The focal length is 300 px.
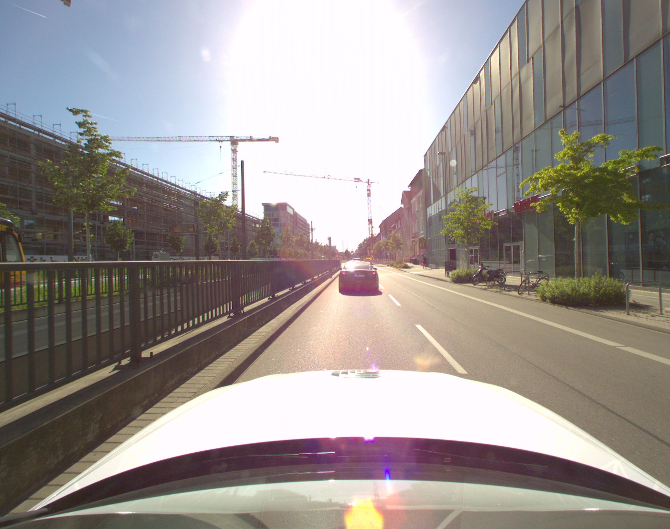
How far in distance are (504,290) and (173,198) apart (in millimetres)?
80752

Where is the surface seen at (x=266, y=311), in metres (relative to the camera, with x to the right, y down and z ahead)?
(-1.49, 1.03, 6.69)

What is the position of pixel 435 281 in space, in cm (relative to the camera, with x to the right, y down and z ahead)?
(712, 119, 2058)

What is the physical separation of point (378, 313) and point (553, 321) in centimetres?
435

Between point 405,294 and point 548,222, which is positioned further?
point 548,222

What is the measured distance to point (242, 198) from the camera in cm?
2544

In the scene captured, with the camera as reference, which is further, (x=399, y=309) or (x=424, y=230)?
(x=424, y=230)

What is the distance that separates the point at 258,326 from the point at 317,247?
64.0m

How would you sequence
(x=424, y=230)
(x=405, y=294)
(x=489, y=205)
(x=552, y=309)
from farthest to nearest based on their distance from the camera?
(x=424, y=230)
(x=489, y=205)
(x=405, y=294)
(x=552, y=309)

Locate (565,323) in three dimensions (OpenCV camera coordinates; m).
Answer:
(5.45, 1.38, 6.72)

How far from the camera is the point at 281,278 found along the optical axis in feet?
28.9

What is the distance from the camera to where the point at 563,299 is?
9.22 m

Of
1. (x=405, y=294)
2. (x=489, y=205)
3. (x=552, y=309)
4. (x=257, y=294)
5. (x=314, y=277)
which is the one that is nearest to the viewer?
(x=257, y=294)

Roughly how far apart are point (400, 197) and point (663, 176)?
5920 cm

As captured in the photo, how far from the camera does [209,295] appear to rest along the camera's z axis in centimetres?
457

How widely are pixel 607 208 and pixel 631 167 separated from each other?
15.9 feet

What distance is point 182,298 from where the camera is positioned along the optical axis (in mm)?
3827

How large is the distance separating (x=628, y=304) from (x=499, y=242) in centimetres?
1452

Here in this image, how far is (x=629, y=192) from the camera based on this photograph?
9236 mm

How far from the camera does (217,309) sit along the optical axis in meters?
4.82

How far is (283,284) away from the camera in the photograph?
9.08 m

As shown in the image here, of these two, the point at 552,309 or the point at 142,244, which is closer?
the point at 552,309

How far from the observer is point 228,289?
5.19 metres
